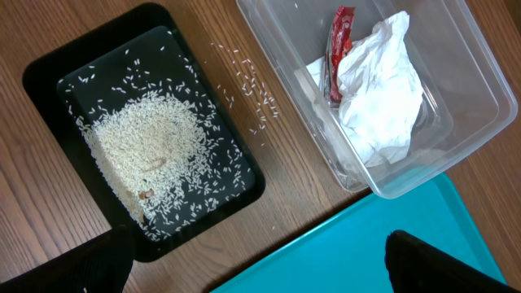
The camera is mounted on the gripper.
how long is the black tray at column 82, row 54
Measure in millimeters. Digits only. 287
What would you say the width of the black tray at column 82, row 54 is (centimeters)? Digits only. 20
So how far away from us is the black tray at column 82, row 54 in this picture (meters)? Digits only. 0.33
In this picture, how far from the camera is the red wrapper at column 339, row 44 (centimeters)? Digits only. 34
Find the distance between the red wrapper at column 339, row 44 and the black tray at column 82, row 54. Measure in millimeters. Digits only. 326
